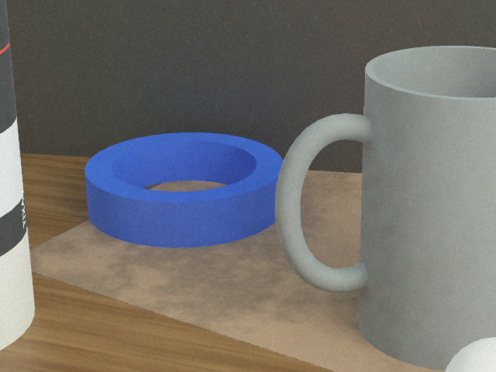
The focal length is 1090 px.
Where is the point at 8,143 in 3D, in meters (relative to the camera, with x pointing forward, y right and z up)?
(0.428, -0.094, 0.017)

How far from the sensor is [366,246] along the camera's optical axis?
17.11 inches

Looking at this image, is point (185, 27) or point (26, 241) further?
point (185, 27)

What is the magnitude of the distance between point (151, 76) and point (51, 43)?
6.2cm

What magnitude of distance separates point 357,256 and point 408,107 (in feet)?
0.464

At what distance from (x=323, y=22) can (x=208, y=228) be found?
0.141m

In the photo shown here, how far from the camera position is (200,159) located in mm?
610

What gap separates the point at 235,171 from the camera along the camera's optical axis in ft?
1.973

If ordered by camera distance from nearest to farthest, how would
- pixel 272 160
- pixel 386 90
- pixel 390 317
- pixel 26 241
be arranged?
1. pixel 386 90
2. pixel 390 317
3. pixel 26 241
4. pixel 272 160

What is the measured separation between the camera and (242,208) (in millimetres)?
535

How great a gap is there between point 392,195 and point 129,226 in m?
0.169

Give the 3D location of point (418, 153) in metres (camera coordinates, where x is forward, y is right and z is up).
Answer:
(0.396, 0.062, 0.012)

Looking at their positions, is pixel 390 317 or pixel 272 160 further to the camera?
pixel 272 160

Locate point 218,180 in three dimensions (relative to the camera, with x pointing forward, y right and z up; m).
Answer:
(0.611, -0.016, 0.003)

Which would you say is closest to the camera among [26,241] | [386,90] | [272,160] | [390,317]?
[386,90]

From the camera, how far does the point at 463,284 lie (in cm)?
40.9

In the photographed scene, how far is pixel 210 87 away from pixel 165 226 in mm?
122

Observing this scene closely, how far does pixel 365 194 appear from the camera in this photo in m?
0.429

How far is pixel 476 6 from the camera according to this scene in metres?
0.576

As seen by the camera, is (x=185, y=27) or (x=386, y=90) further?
(x=185, y=27)

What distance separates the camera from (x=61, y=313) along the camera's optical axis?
471 mm

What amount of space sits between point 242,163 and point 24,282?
0.177 m

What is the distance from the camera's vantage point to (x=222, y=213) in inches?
20.85
